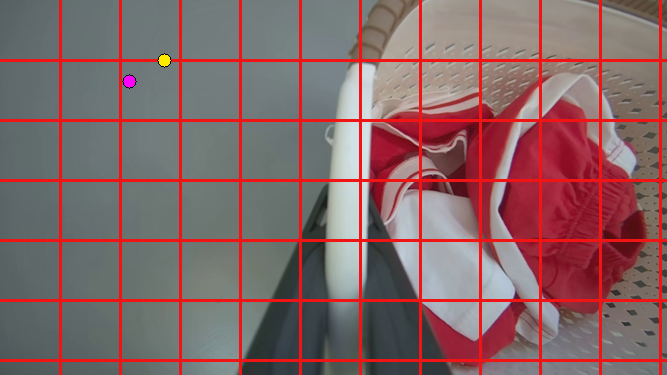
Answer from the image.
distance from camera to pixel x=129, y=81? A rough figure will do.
22 cm

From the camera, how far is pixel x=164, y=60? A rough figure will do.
23 cm

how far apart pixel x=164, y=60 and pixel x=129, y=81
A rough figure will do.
3 cm

